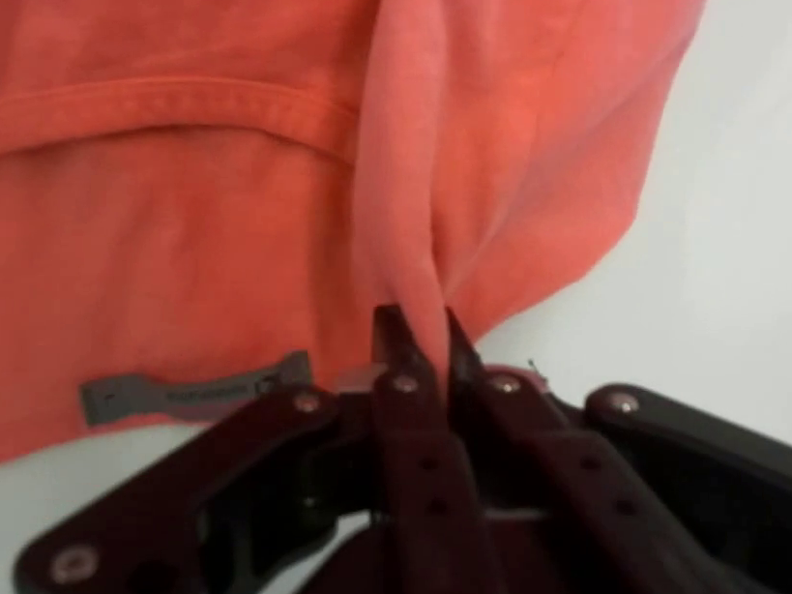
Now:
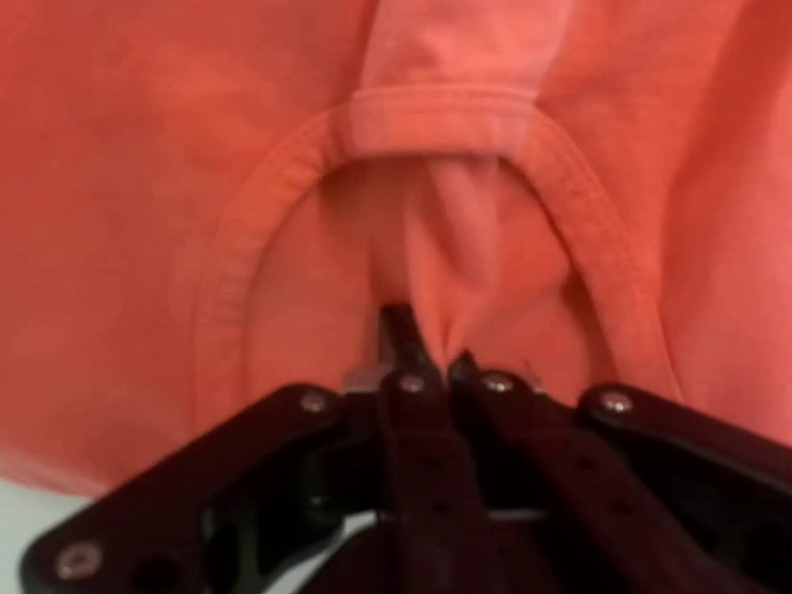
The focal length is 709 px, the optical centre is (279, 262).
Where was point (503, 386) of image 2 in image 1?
on the gripper
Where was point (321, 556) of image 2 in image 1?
on the gripper
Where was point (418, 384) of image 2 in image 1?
on the gripper
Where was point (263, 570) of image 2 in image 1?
on the gripper
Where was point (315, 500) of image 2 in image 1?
on the gripper
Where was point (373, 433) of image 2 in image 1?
on the gripper
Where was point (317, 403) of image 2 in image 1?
on the gripper
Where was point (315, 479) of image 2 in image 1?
on the gripper
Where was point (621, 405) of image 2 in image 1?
on the gripper
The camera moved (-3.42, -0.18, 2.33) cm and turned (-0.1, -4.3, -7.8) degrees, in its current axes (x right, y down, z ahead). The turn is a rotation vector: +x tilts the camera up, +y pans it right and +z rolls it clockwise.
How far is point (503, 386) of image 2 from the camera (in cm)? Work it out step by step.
Same point in image 1: it moves with the camera, so can't triangulate
Depth by eye ~ 12.6 cm
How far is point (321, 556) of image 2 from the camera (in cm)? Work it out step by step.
Same point in image 1: it moves with the camera, so can't triangulate
Depth by eye ~ 12.0 cm
